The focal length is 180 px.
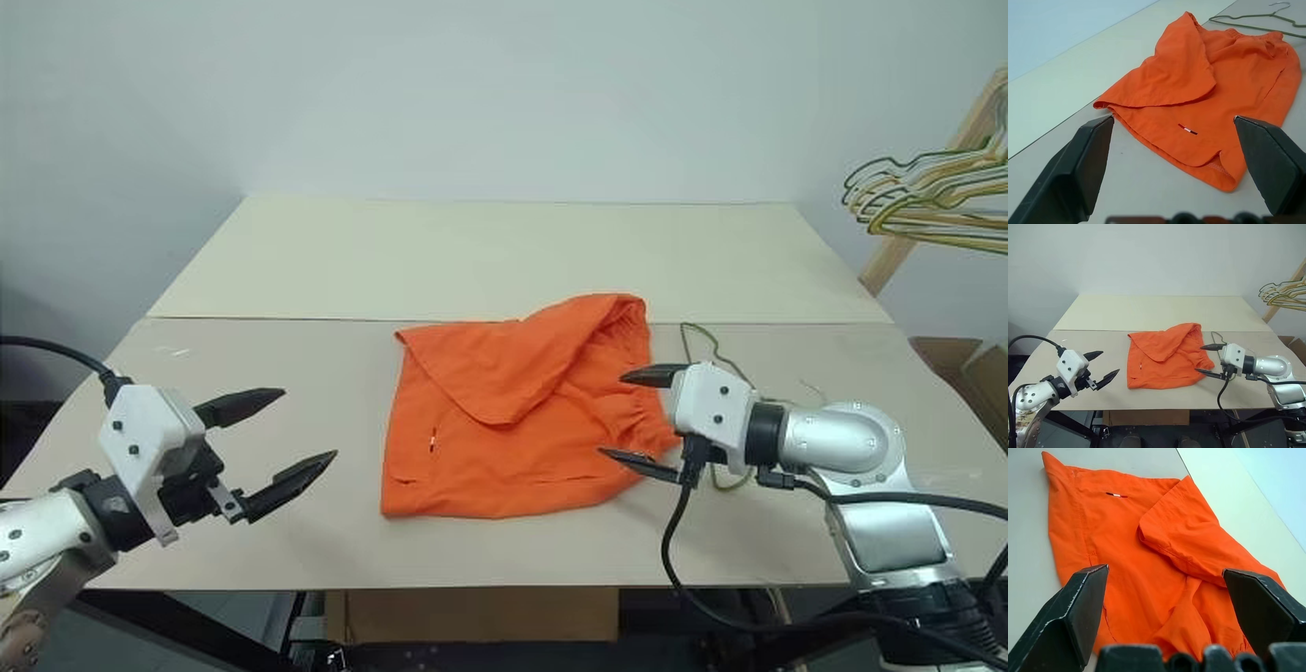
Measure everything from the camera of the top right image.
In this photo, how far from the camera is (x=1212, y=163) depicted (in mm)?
235

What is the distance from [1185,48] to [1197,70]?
60 mm

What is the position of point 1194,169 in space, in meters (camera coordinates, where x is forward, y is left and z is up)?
(0.238, -0.048, -0.074)

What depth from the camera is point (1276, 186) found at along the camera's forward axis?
69 mm

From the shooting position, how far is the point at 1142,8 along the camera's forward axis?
31.54 inches

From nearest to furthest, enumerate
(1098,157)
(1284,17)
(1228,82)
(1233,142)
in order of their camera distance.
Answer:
(1098,157), (1233,142), (1228,82), (1284,17)

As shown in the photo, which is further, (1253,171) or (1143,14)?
(1143,14)

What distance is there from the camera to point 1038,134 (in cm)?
34.5

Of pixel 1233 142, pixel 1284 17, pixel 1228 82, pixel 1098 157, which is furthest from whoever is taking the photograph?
pixel 1284 17

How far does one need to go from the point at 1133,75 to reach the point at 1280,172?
339 mm

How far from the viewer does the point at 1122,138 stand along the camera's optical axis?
1.046ft

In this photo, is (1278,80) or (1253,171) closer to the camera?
(1253,171)

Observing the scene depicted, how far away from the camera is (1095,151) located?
0.244ft

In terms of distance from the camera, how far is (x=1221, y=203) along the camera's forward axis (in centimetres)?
20.9

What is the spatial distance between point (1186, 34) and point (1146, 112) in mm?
202

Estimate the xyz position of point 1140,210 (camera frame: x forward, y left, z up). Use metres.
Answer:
(0.227, 0.020, -0.122)

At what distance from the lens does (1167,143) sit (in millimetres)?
272

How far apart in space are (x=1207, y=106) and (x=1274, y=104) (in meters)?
0.097

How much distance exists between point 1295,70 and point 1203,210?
0.889 feet

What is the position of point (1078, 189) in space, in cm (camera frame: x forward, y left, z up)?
(6.3, 2.7, -2.6)

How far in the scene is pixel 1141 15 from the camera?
0.735 metres

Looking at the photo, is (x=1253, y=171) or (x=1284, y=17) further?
(x=1284, y=17)
